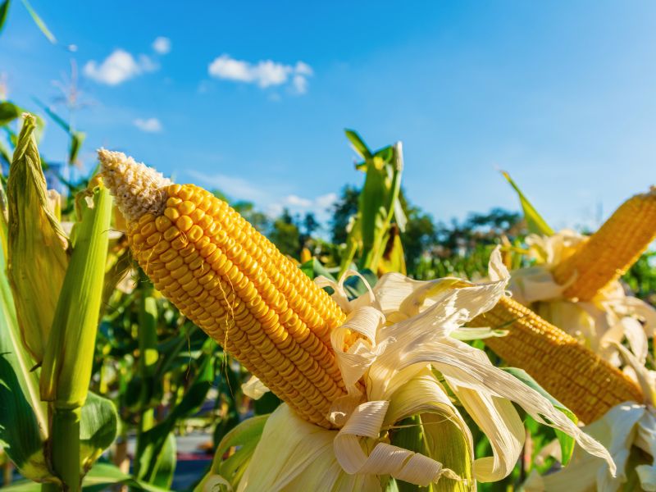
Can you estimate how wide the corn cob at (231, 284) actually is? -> I'd say 5.4 cm.
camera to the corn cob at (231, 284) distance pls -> That's 29.9 cm.
